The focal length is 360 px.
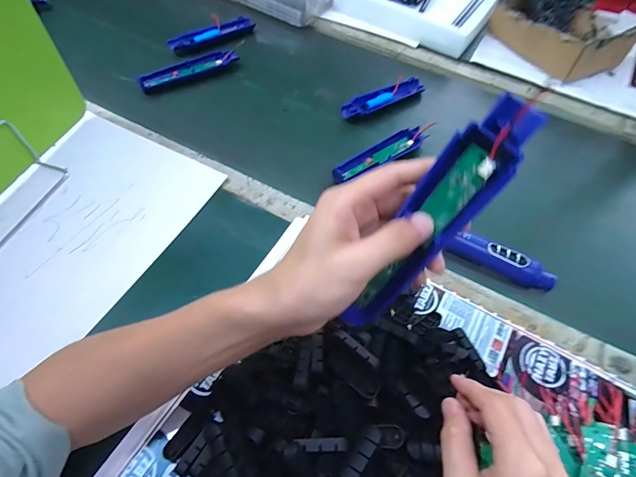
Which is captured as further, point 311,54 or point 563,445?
point 311,54

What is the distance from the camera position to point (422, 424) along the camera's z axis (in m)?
0.307

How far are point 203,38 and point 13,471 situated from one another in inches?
26.90

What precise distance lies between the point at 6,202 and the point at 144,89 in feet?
0.862

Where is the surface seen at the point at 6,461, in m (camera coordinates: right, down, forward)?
(-0.200, 0.143, 0.231)

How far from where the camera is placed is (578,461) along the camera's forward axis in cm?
30.6

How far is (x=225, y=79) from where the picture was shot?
62.5cm

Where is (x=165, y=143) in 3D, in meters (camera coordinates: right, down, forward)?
(-0.228, -0.142, 0.537)

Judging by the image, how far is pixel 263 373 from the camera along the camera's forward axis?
316 millimetres

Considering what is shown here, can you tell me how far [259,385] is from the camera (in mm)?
312

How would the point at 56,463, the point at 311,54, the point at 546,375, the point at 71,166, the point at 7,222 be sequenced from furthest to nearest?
the point at 311,54 > the point at 71,166 > the point at 7,222 > the point at 546,375 > the point at 56,463

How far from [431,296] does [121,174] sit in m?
0.432

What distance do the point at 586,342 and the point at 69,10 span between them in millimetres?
1014

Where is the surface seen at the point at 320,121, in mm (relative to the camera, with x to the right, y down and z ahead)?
(4, -194, 594)

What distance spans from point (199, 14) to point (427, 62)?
1.500 ft

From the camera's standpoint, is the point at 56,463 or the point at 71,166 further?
the point at 71,166

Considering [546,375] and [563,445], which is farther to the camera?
[546,375]

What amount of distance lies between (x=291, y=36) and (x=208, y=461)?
728 millimetres

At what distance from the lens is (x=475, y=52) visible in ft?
2.393

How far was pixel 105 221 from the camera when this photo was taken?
1.465 ft

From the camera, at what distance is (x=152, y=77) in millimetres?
596

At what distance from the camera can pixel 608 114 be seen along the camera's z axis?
634 millimetres

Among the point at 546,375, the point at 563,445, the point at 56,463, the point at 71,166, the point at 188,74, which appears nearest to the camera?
the point at 56,463
